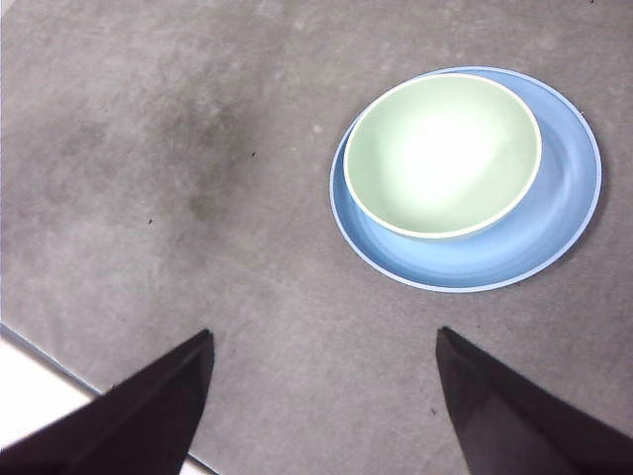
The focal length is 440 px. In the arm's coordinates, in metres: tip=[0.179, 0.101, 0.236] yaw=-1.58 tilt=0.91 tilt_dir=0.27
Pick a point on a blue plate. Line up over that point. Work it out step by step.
Blue plate: at (554, 219)
Spot straight below the gripper: (427, 423)
Offset right in the picture ~ 0.107 m
Offset up in the picture ~ 0.138 m
Picture right, in the arm's axes = (cos(yaw), sin(yaw)) = (cos(-1.58), sin(-1.58)) = (-0.009, -1.000)
Picture up, in the arm's axes = (-sin(yaw), cos(yaw)) = (1.000, -0.009)
Move = offset right * picture right + offset up * picture up = 0.107 * (-0.009, -1.000) + 0.138 * (1.000, -0.009) = (0.137, -0.108) m
Goal = tip + move = (0.179, 0.101) + (0.137, -0.108) = (0.316, -0.007) m
Distance to move = sqrt(0.137**2 + (-0.108)**2) = 0.174 m
Already lined up (within 0.02 m)? 0.174 >= 0.02, so no
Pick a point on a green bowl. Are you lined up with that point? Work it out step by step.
Green bowl: at (442, 154)
Spot straight below the gripper: (427, 423)
Offset right in the picture ~ 0.035 m
Offset up in the picture ~ 0.213 m
Picture right, in the arm's axes = (cos(yaw), sin(yaw)) = (cos(-1.58), sin(-1.58)) = (-0.009, -1.000)
Picture up, in the arm's axes = (-sin(yaw), cos(yaw)) = (1.000, -0.009)
Move = offset right * picture right + offset up * picture up = 0.035 * (-0.009, -1.000) + 0.213 * (1.000, -0.009) = (0.213, -0.037) m
Goal = tip + move = (0.179, 0.101) + (0.213, -0.037) = (0.392, 0.064) m
Distance to move = sqrt(0.213**2 + (-0.037)**2) = 0.216 m
Lined up (within 0.02 m)? 0.216 >= 0.02, so no
